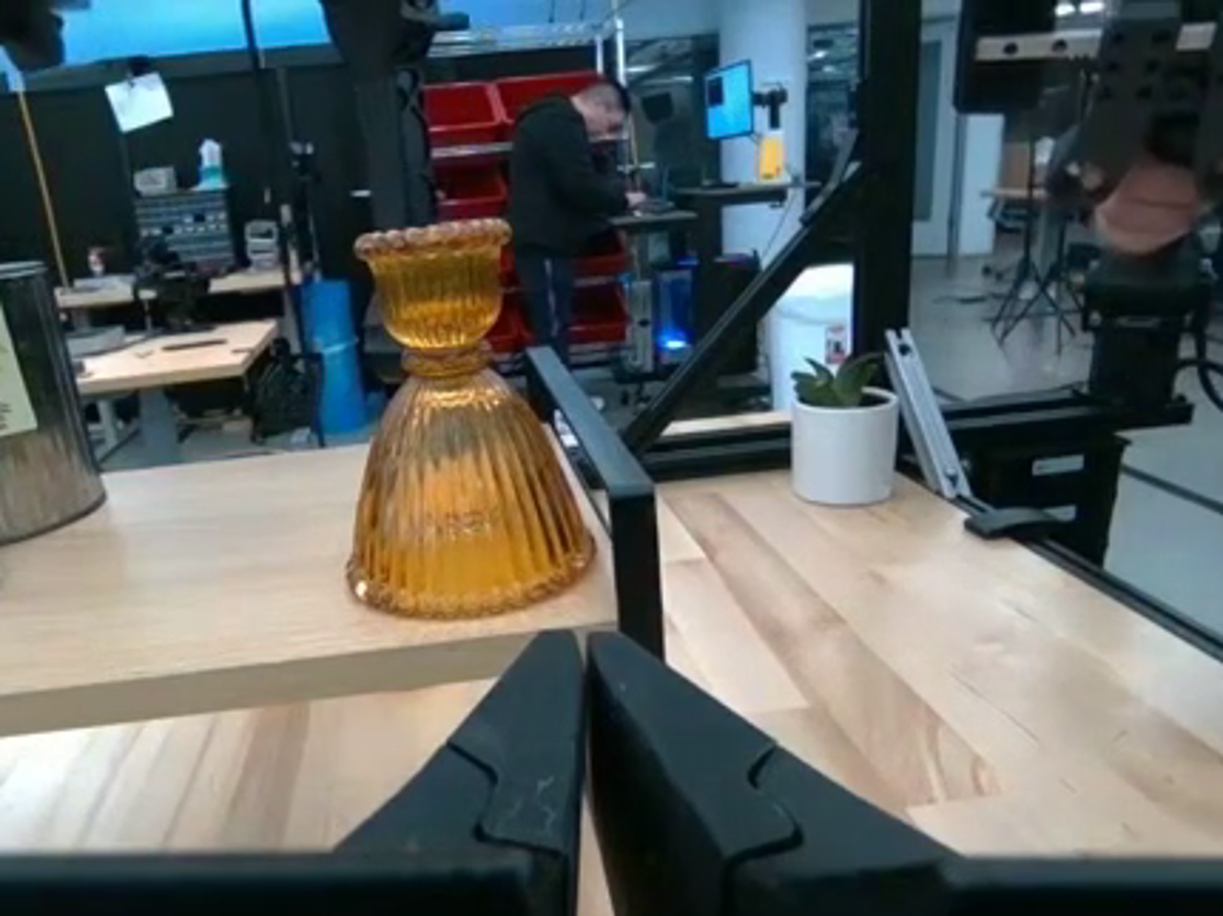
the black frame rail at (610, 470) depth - 21.9 cm
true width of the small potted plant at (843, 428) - 7.5 cm
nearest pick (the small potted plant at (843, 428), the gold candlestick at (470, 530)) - the gold candlestick
